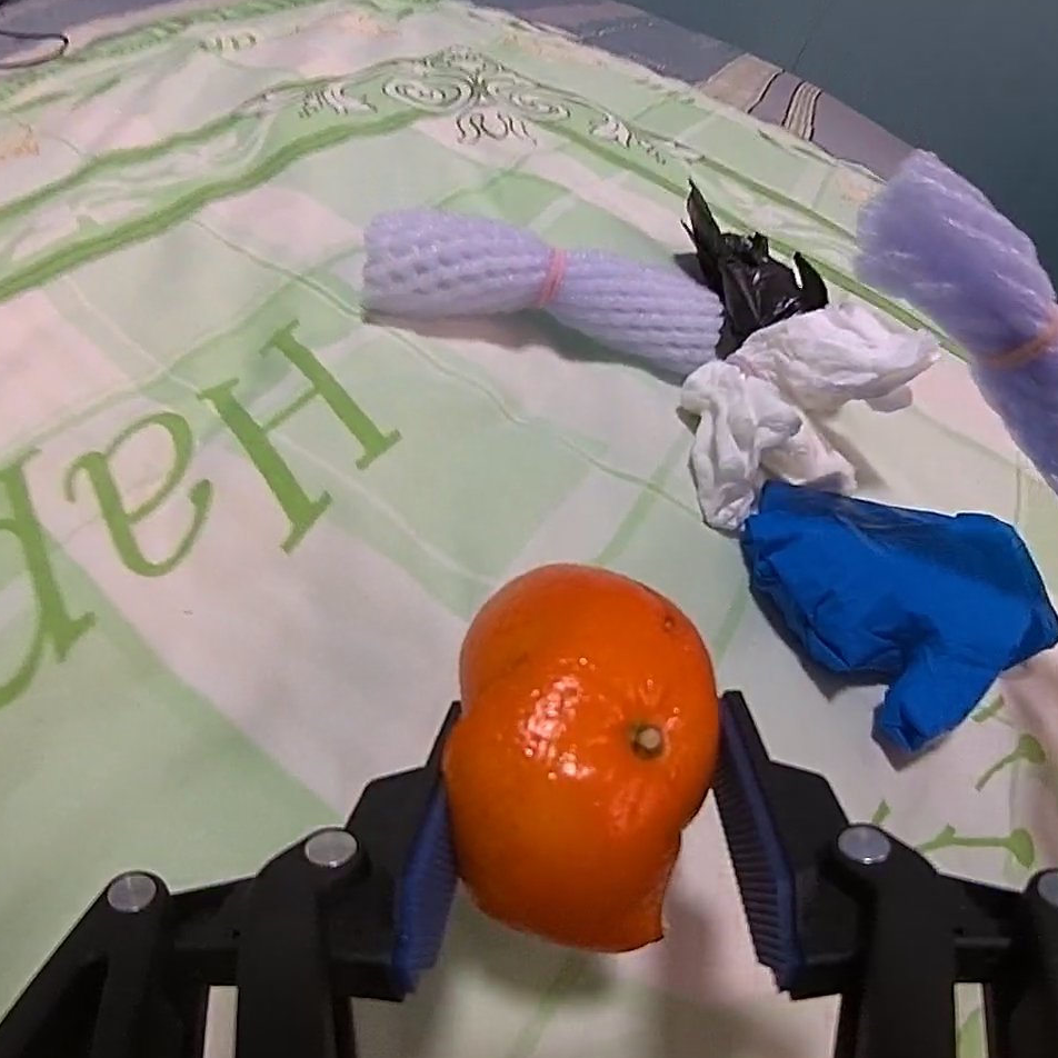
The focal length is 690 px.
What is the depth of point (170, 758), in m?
0.129
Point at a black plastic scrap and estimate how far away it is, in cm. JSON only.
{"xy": [750, 272], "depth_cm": 28.5}
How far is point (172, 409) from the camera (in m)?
0.186
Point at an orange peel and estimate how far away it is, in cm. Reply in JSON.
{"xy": [584, 761], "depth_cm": 9.1}
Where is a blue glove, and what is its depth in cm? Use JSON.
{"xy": [895, 606], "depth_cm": 19.9}
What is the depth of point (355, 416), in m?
0.208
